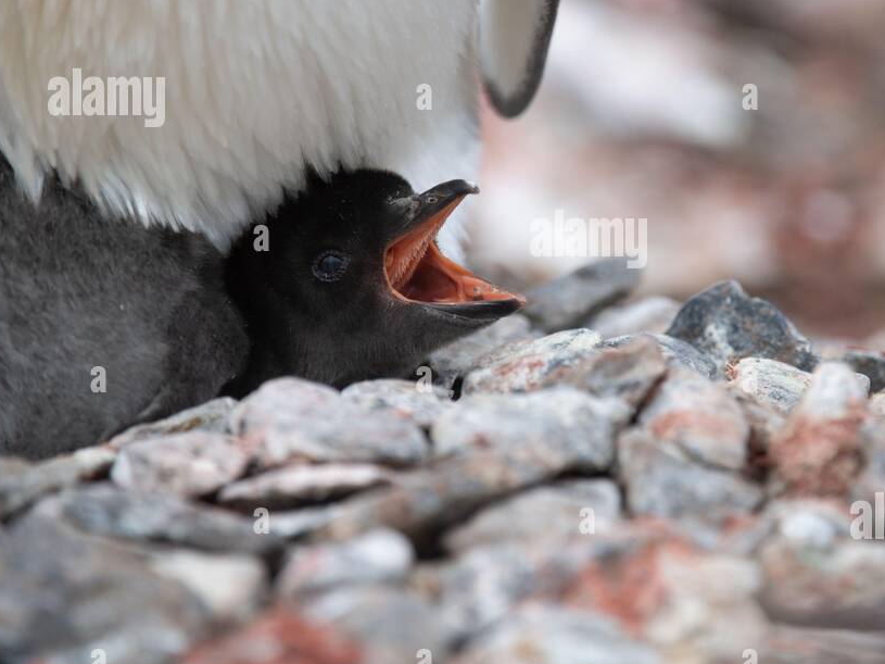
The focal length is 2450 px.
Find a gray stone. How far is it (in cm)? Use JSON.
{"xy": [489, 461], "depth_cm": 62.2}
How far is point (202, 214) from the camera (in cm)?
78.1
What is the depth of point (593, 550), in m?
0.593
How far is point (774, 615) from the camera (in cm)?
60.0
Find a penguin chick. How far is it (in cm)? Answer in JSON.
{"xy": [356, 283], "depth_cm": 79.9}
